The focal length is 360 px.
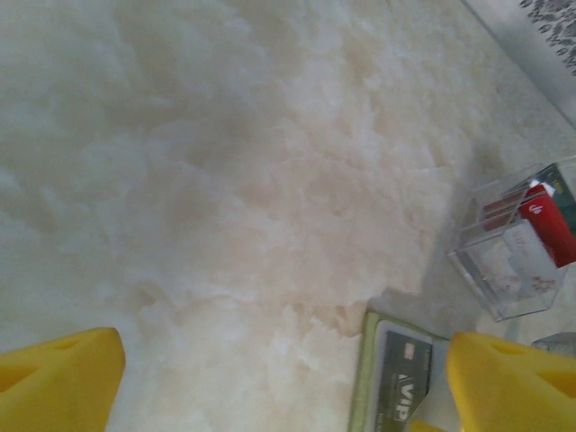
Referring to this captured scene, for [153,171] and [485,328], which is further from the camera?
[485,328]

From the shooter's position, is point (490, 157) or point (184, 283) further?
point (490, 157)

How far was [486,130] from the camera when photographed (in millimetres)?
427

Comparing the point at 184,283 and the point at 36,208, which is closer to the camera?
the point at 36,208

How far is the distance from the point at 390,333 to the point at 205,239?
15.4cm

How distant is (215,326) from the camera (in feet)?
0.63

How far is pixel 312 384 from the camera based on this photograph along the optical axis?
0.726 feet

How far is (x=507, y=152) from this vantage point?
1.478 feet

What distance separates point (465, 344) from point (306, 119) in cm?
20.3

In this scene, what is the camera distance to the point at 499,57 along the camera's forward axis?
1.621 feet

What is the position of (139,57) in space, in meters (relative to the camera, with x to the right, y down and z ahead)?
(-0.079, -0.090, 0.195)

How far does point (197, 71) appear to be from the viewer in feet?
0.70

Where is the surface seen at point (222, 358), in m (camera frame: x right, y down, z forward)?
(-0.032, 0.076, 0.191)

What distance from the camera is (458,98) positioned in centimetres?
40.0

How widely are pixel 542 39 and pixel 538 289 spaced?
401 mm

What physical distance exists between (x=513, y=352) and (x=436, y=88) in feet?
1.19

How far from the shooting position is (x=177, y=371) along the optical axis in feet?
0.58

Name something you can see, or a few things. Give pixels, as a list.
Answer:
- clear box (504,280)
